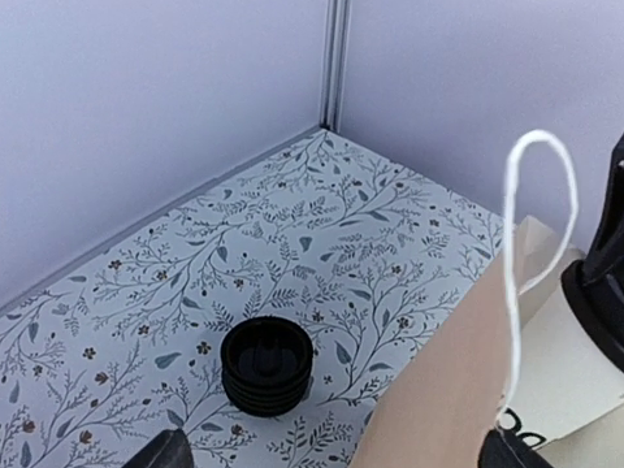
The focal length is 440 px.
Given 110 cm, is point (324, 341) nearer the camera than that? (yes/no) yes
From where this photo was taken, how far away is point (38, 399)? The camera sees point (38, 399) at a depth of 41.8 cm.
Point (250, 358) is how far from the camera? The distance between the lens and point (250, 358) is 43.3 cm.
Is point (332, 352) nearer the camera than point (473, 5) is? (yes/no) yes
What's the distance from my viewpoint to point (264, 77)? In camera coordinates, point (264, 77) has a depth of 72.9 cm.
